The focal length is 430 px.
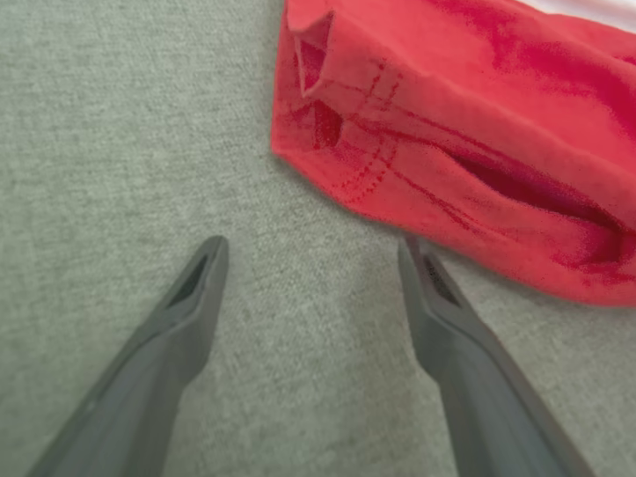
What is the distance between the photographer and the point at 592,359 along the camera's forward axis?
0.114 meters

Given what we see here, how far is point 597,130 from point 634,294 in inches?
2.38

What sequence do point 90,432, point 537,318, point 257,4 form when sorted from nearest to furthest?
point 90,432, point 537,318, point 257,4

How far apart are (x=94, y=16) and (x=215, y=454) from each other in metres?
0.116

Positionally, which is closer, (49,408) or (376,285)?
(49,408)

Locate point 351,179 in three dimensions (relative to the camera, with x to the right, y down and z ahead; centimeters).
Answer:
(0.8, -1.5, 10.8)

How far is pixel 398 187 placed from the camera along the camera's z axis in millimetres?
108

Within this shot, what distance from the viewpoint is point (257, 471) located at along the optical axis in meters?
0.080

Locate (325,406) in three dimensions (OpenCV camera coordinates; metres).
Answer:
(0.001, 0.033, 0.088)

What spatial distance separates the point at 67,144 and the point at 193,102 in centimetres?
3.2

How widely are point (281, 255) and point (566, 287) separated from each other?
0.073m

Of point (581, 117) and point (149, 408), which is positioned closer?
point (149, 408)

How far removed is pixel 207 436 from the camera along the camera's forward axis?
3.16 inches

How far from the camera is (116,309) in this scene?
0.275 ft

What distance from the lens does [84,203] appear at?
90 mm

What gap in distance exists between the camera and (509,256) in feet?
0.360

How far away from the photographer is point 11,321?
0.255ft

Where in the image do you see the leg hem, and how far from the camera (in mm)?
(354, 165), 108 mm
